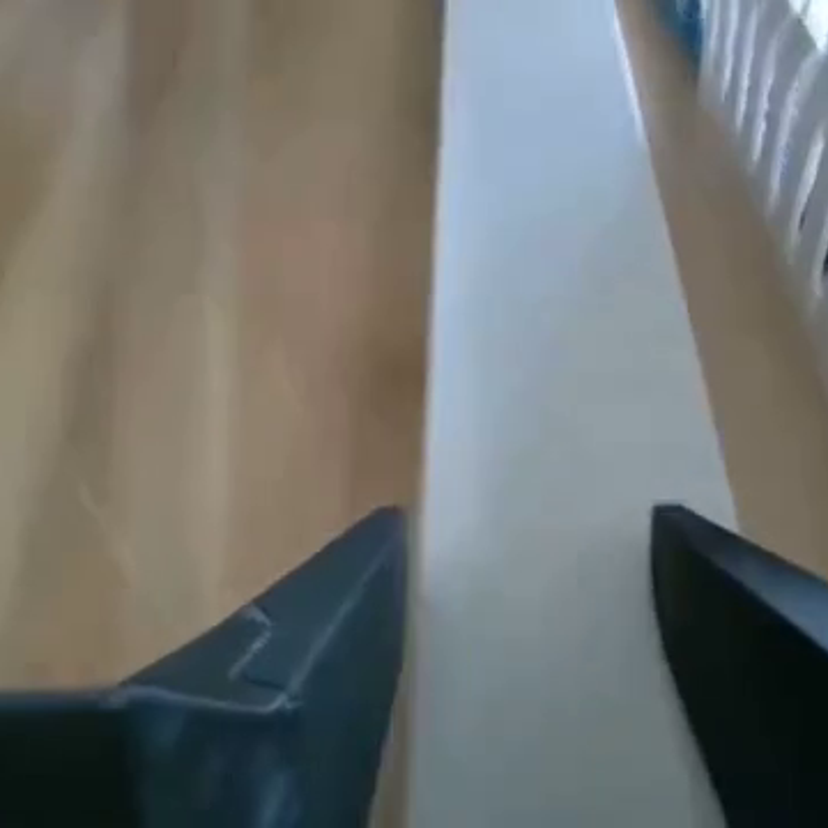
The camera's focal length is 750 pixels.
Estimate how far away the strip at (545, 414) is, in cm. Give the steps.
Real size ~ 4.3 cm
Opposite edges: (429, 410), (711, 421)
Apparent size = sqrt((711 - 429)**2 + (421 - 410)**2) = 282 px
Distance from the camera = focal length * real size / apparent size = 750 * 4.3 / 282 = 11.4 cm
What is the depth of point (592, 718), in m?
0.091
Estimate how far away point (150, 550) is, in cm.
13.3
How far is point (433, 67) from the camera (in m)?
0.224
